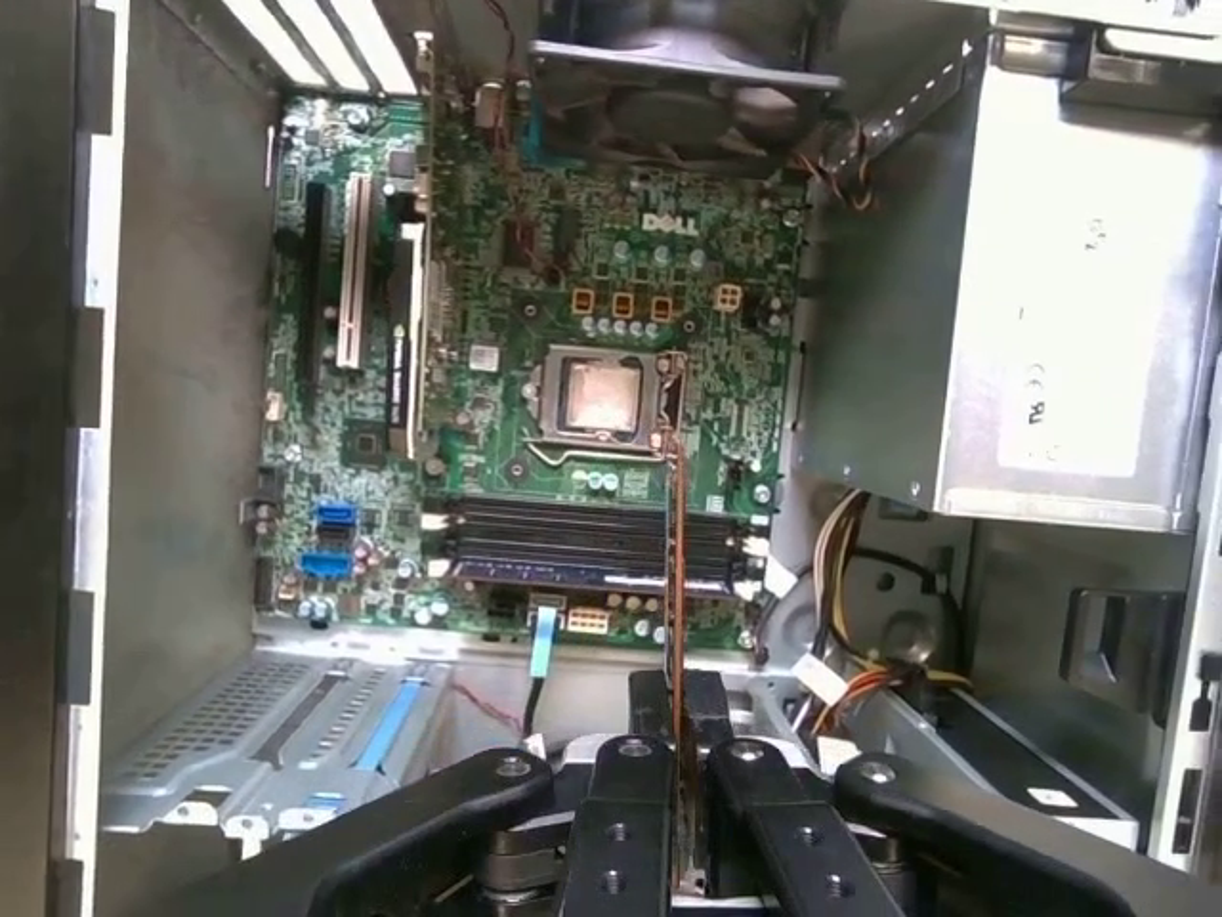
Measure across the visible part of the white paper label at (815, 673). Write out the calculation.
Real span ≈ 2.5 cm
Opposite edges: (800, 658), (841, 699)
Span in pixels = √((841 - 800)² + (699 - 658)²) = 58 px
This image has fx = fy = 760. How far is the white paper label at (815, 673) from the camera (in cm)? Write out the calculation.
Distance = focal length × real span / span in pixels = 760 × 2.5 / 58 = 32.8 cm
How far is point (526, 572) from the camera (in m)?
0.344
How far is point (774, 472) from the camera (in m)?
0.366
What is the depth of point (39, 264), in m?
0.194
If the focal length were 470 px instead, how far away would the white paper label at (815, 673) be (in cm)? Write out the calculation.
Distance = focal length × real span / span in pixels = 470 × 2.5 / 58 = 20.3 cm
